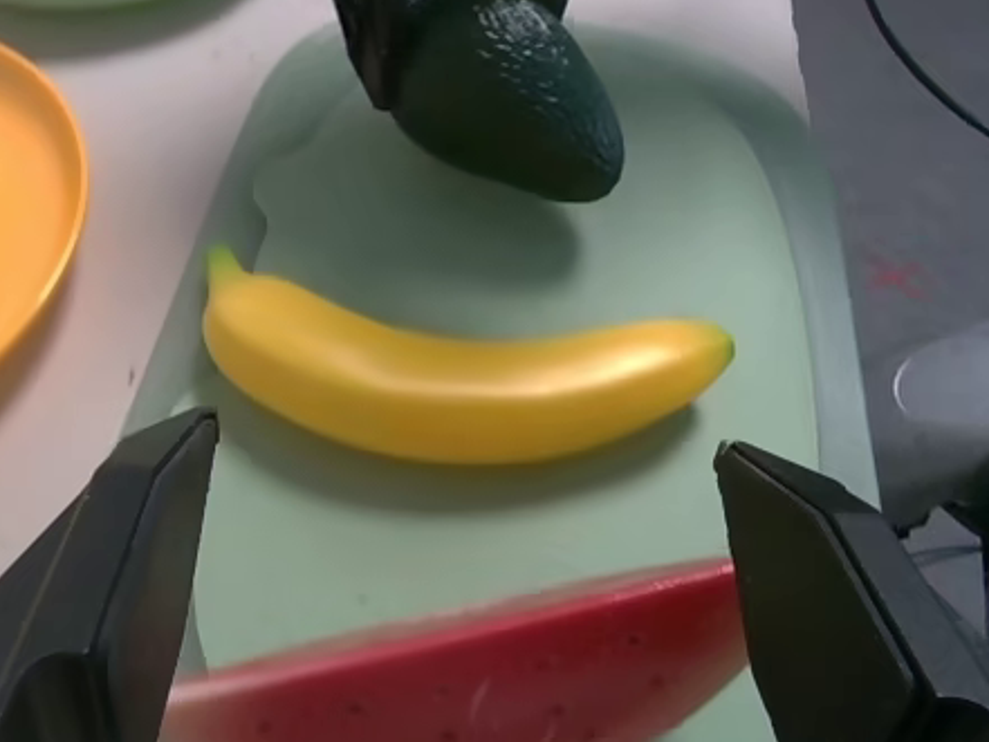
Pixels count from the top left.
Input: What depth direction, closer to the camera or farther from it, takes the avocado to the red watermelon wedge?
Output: Closer.
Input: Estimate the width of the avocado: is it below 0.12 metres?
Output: Yep.
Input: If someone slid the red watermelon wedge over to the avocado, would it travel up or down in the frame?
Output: Up.
